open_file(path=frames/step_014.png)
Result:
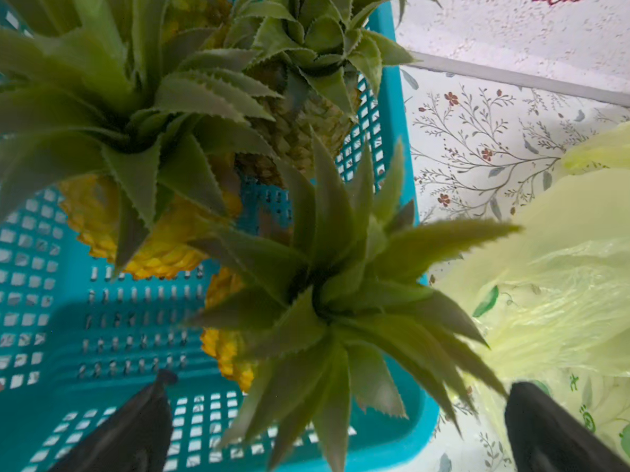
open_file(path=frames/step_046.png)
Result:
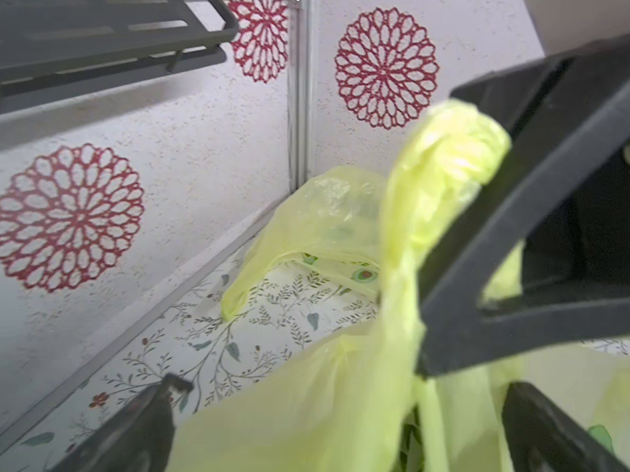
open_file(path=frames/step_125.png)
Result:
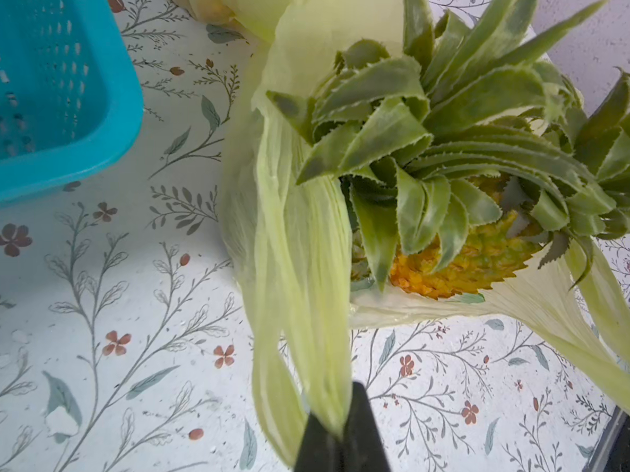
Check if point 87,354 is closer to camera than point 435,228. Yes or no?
no
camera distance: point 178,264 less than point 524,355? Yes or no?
yes
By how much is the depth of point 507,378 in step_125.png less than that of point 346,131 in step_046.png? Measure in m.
0.414
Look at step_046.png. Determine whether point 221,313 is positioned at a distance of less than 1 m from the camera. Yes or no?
yes
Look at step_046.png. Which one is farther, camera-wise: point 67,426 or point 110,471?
point 67,426
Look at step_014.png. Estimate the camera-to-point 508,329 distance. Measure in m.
0.292
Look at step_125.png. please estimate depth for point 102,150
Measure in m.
0.148
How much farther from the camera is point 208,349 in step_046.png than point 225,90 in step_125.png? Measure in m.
0.227
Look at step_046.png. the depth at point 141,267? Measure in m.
0.537
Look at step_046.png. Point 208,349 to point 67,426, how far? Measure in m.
0.157
